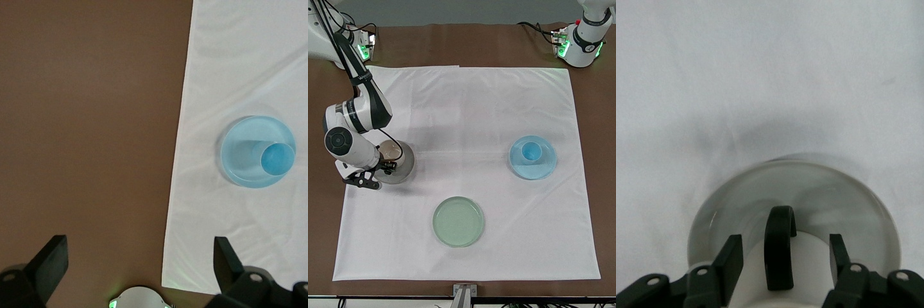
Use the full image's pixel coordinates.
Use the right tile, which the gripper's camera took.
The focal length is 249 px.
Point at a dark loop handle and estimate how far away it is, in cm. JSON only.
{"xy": [779, 253], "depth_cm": 14.5}
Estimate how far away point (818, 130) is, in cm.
20.6
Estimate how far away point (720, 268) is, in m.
0.118
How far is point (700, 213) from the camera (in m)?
0.220
